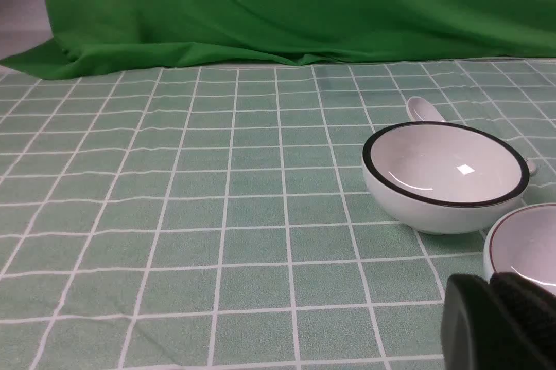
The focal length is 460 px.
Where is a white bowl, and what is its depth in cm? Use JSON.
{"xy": [446, 175], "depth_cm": 36.0}
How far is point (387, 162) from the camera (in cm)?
35.3
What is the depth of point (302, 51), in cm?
61.7
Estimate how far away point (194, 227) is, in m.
0.35
